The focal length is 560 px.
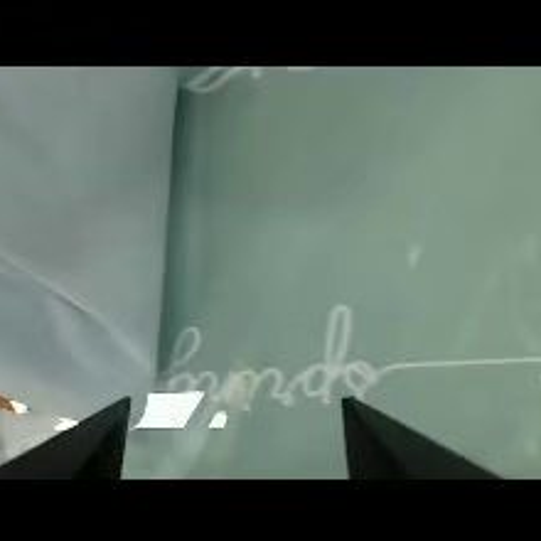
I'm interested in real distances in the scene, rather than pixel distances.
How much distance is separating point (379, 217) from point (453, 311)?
4.6cm

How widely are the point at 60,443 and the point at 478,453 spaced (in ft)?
0.564

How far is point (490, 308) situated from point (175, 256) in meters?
0.127

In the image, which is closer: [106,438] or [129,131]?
[106,438]

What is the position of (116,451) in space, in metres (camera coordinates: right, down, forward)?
(-0.048, 0.057, 0.171)

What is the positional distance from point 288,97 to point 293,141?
15 mm

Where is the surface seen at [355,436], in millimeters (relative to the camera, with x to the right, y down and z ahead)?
(27, 53, 180)

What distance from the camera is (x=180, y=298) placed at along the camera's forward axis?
248 mm

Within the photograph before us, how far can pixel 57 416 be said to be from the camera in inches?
11.03

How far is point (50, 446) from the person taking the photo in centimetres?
14.2

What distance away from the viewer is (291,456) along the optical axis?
26.2 centimetres

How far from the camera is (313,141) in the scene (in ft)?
0.688

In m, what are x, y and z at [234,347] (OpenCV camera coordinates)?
(-0.016, 0.035, 0.252)

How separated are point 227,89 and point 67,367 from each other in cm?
15.1

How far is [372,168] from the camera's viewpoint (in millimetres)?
209

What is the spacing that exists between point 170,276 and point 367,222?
3.46 inches

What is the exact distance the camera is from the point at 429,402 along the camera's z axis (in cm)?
23.4

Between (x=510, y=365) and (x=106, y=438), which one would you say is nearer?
(x=106, y=438)

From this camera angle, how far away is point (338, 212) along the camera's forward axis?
216 mm

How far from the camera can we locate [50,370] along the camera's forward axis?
0.875ft
